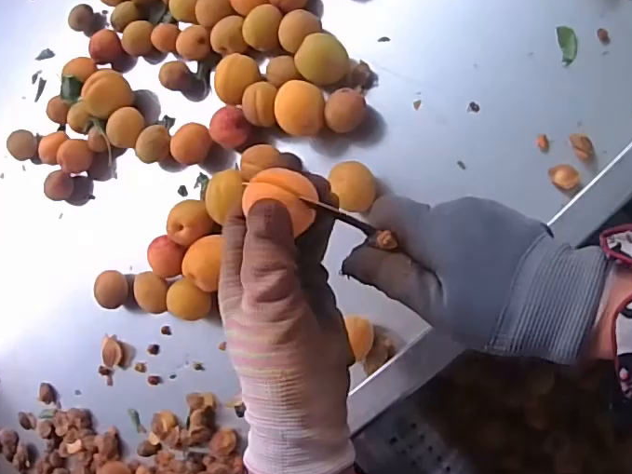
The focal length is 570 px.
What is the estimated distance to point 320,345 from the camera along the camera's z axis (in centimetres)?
28.9

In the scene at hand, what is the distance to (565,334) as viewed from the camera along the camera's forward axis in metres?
0.239

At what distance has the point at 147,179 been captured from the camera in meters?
0.550

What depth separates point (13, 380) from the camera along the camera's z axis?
1.990 feet

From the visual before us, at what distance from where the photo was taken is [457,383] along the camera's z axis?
70.7 centimetres

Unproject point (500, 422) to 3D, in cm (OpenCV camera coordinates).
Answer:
(22.8, 23.4, 66.4)

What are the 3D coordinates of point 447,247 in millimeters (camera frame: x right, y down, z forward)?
(60, 5, 256)

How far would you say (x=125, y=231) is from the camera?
1.815 ft

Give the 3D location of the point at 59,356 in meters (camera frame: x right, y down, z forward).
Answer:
(-0.281, 0.131, 0.571)

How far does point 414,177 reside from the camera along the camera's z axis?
1.446 feet

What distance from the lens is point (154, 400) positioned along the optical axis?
513 millimetres

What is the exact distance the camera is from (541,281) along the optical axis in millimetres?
242
